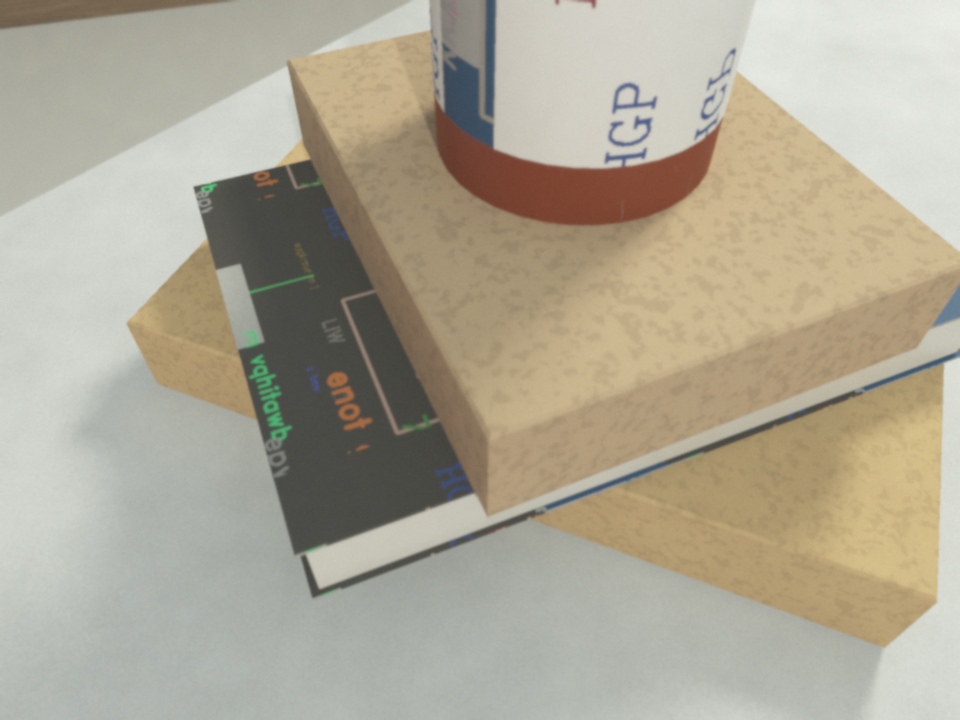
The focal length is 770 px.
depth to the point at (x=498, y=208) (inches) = 6.6
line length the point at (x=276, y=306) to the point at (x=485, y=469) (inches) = 3.1
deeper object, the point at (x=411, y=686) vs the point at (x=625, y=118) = point at (x=411, y=686)
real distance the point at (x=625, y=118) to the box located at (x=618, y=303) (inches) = 1.4
